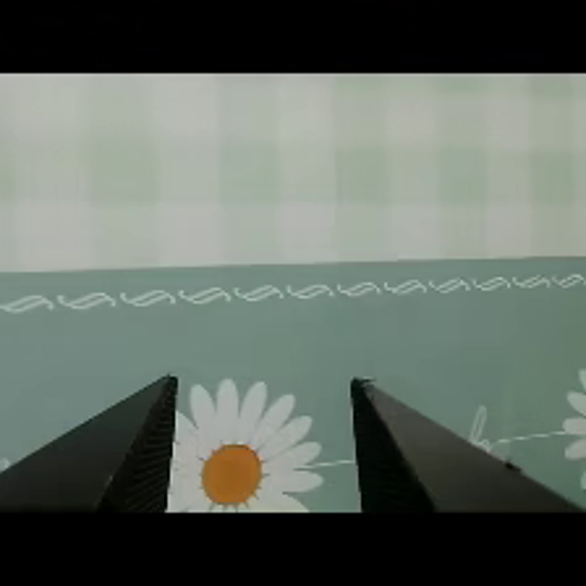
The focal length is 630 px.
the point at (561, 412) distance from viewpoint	18.2 inches.
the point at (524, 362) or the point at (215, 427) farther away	The point at (524, 362).
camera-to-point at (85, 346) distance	14.3 inches.
